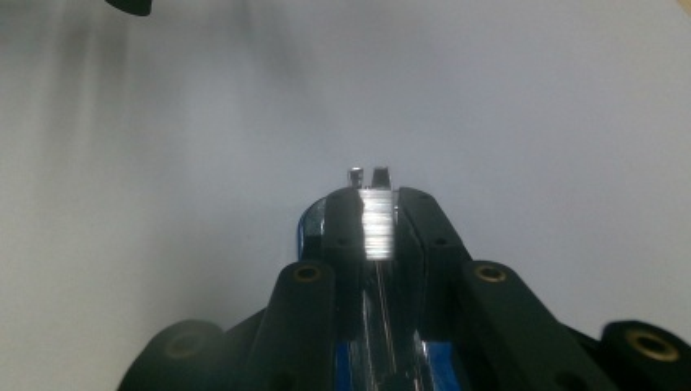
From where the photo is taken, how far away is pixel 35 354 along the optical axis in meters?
0.131

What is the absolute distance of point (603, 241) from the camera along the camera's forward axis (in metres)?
0.152

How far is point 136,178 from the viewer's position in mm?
169

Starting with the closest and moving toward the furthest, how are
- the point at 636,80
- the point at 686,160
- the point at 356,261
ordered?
1. the point at 356,261
2. the point at 686,160
3. the point at 636,80

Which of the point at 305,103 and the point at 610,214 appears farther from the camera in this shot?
the point at 305,103

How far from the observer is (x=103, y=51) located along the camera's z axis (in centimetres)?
21.4

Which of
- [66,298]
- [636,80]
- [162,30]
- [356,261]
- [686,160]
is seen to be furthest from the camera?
[162,30]

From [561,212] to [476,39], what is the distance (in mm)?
120

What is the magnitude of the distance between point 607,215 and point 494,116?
0.070 m

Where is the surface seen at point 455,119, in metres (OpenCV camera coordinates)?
(0.058, -0.040, 0.186)

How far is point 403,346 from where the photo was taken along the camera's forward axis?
81 mm

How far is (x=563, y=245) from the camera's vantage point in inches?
5.98

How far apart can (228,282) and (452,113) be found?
139 mm

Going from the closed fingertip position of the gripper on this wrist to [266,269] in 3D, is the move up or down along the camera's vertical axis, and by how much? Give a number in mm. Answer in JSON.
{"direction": "down", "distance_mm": 24}

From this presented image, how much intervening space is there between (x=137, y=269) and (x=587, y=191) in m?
0.203

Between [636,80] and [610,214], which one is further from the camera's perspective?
[636,80]

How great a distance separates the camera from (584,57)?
0.209 metres

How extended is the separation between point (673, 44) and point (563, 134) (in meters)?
0.110

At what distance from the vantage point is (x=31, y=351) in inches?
5.20

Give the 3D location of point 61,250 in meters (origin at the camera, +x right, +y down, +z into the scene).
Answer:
(-0.123, 0.024, 0.152)

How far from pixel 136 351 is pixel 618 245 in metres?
0.201

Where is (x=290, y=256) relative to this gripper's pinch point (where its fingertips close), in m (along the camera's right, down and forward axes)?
(-0.032, 0.019, 0.037)

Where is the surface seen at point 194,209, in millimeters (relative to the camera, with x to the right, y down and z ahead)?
(-68, 7, 161)

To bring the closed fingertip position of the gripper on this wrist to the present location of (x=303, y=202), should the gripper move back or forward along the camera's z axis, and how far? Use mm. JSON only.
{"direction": "forward", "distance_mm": 50}

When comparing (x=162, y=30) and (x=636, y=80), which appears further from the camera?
(x=162, y=30)

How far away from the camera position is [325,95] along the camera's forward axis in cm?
19.5

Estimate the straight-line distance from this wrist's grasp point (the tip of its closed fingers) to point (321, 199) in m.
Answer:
0.046
